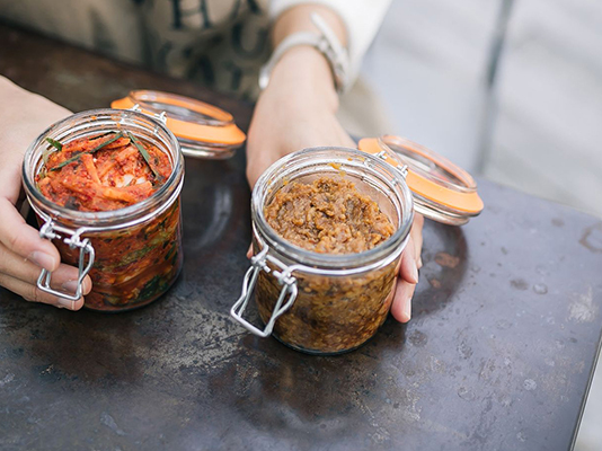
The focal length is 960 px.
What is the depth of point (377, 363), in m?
0.580
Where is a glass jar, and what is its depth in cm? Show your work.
Pixel: (346, 279)
Edges: (258, 335), (432, 152)
Size in the image = √((432 - 258)² + (335 - 152)²) = 253 px
Actual size ≈ 14.9 cm
Distance from the camera = focal length · actual size / size in the image = 960 · 14.9 / 253 = 56.5 cm
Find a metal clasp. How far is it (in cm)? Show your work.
Pixel: (251, 283)
Edges: (251, 333), (276, 258)
Size in the image = √((276 - 251)² + (333 - 258)²) = 79 px
Actual size ≈ 4.5 cm
Distance from the camera = focal length · actual size / size in the image = 960 · 4.5 / 79 = 54.7 cm
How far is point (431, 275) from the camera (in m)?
0.629
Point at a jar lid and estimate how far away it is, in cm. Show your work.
Pixel: (189, 122)
Edges: (129, 94), (240, 147)
Size in the image = √((240 - 129)² + (147 - 94)²) = 123 px
Actual size ≈ 8.4 cm
Distance from the camera = focal length · actual size / size in the image = 960 · 8.4 / 123 = 65.6 cm
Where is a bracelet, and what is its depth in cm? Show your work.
Pixel: (319, 44)
Edges: (269, 58), (346, 50)
Size in the image = √((346 - 269)² + (58 - 50)²) = 77 px
Actual size ≈ 6.1 cm
Distance from the camera = focal length · actual size / size in the image = 960 · 6.1 / 77 = 76.1 cm
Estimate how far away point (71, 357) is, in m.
0.571
